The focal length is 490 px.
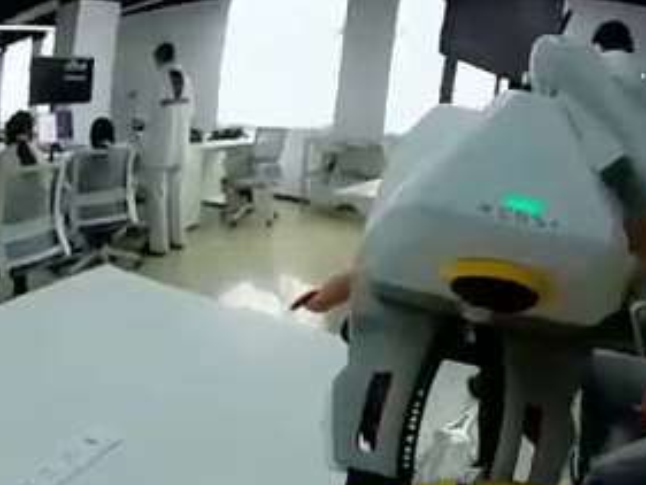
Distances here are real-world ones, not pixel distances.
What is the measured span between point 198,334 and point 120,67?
6734 mm

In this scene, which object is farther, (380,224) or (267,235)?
(267,235)

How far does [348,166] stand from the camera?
509.4 centimetres

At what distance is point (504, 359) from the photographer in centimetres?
15.1

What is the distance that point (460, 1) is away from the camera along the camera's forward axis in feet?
2.162

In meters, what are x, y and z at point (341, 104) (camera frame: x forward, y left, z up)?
(5.257, -0.156, 1.513)

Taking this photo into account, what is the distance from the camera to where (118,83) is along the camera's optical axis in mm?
6439

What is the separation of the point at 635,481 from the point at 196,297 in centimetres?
102.2

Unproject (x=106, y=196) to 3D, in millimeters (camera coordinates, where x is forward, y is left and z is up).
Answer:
(3154, 1532, 313)

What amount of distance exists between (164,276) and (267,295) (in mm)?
843

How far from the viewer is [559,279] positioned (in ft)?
0.340

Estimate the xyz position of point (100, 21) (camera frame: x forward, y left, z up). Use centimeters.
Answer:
(584.1, 334.0, 296.9)

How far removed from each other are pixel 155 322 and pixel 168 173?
313.2 cm

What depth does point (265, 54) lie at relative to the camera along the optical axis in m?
5.552

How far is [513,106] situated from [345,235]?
4.457 metres

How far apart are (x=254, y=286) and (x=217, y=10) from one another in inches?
159.96

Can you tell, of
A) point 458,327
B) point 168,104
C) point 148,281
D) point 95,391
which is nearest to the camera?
point 458,327

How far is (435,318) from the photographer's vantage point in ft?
0.506

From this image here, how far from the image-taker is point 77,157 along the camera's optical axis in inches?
113.76

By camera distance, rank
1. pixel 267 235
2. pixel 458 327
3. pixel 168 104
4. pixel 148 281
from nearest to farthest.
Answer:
pixel 458 327
pixel 148 281
pixel 168 104
pixel 267 235

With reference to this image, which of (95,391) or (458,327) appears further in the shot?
(95,391)

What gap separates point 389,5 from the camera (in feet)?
16.022

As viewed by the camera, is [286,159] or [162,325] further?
[286,159]
